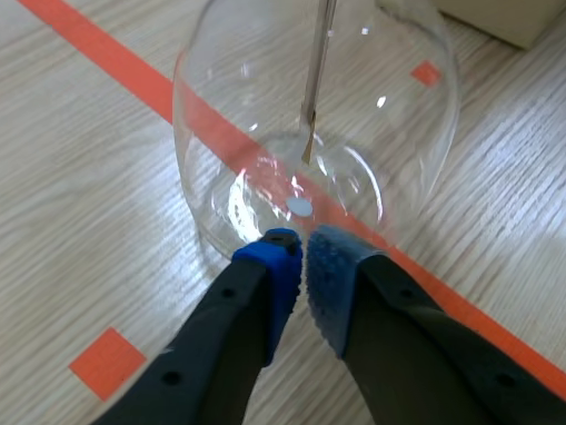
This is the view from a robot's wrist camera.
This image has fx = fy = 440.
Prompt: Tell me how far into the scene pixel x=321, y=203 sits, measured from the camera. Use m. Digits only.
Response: 0.172

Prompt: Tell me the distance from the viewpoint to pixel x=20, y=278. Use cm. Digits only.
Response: 17.0

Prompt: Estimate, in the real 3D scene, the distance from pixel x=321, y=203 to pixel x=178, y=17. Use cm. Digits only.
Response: 16.5

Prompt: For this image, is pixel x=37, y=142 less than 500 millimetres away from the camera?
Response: yes

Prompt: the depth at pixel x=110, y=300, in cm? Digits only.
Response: 16.6

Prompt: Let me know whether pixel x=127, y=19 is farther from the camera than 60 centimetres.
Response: no

